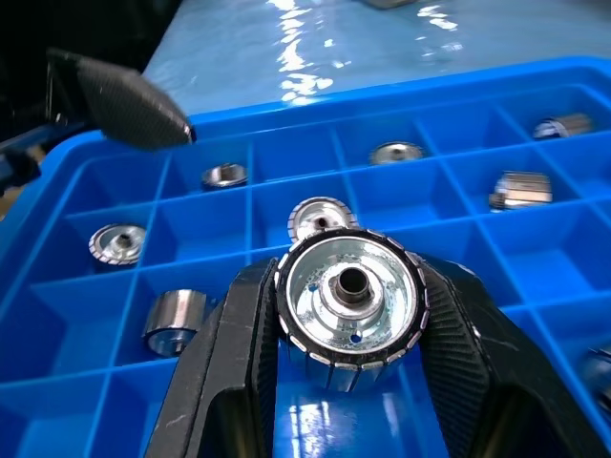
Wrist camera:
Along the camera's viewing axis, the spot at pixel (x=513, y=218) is 18.0cm out.
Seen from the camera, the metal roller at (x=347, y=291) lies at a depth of 8.0cm.
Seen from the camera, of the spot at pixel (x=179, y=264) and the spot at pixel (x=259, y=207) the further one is the spot at pixel (x=259, y=207).
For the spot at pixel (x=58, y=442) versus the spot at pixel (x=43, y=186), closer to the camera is the spot at pixel (x=58, y=442).
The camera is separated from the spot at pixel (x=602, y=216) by 17.3cm.
